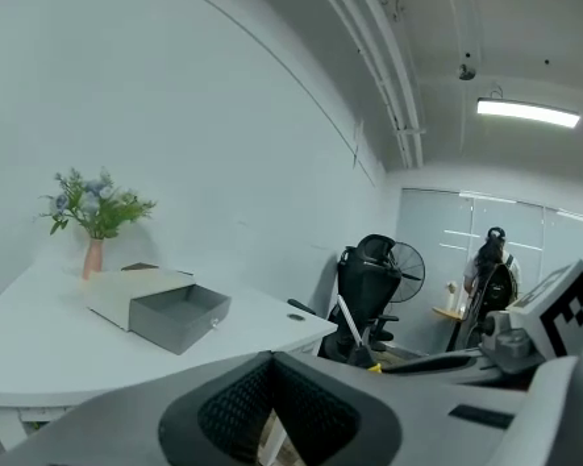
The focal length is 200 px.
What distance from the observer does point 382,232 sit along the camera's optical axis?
305.5 centimetres

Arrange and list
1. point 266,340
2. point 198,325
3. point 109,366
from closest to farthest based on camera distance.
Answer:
point 109,366 < point 198,325 < point 266,340

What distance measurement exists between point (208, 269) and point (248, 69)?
44.43 inches

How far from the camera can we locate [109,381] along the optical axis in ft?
0.498

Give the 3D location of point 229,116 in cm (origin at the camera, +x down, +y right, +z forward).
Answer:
(-59.6, -29.9, 90.9)

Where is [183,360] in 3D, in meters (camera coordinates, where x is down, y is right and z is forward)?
(0.210, -0.177, 0.262)

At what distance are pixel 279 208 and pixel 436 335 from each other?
2769mm

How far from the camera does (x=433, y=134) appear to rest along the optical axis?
291.2 centimetres

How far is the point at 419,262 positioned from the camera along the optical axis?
2430 mm

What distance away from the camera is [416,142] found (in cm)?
244.0

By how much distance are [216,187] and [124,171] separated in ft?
1.349

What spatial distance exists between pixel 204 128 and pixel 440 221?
3.213m

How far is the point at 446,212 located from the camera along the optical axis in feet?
8.660

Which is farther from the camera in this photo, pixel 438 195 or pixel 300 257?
pixel 438 195

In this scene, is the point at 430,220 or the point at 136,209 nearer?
the point at 136,209

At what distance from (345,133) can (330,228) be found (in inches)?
39.01

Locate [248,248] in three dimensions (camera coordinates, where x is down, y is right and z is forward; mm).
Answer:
(84, -244, 1094)

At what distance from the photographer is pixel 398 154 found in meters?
3.202

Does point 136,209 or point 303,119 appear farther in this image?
point 303,119

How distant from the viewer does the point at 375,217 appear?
300.0cm

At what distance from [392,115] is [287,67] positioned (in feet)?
4.987

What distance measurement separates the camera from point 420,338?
2327mm

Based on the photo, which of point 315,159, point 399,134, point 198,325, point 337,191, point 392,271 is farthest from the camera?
point 399,134
